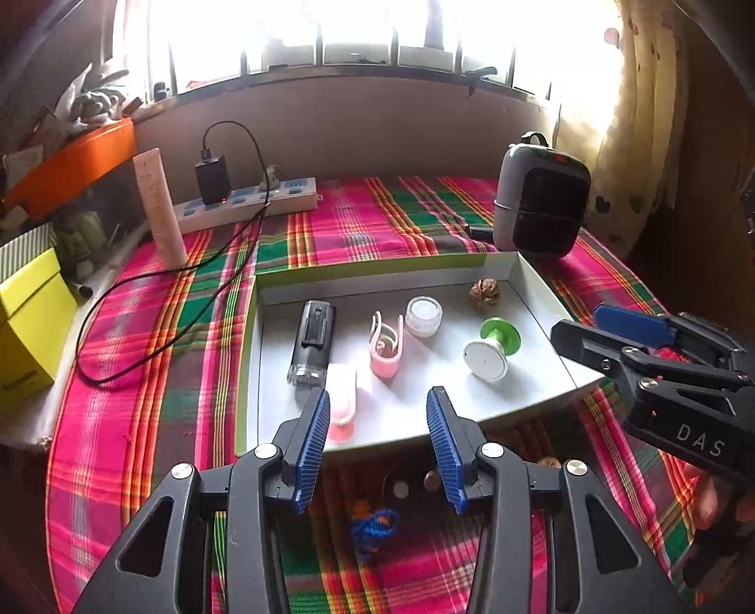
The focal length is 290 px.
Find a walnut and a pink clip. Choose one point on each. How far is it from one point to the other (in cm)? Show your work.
Walnut: pixel (483, 293), depth ~ 22.6 cm
Pink clip: pixel (386, 344), depth ~ 20.4 cm
Gap across the image ~ 8.9 cm
Depth gap = 22.6 - 20.4 = 2.2 cm
Straight-line distance = sqrt(gap across the image**2 + depth gap**2) = sqrt(8.9**2 + 2.2**2) = 9.2 cm
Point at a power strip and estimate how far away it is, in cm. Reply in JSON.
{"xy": [297, 195], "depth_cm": 36.1}
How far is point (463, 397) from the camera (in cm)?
18.7
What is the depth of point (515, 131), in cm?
50.5
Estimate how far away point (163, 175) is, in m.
0.22
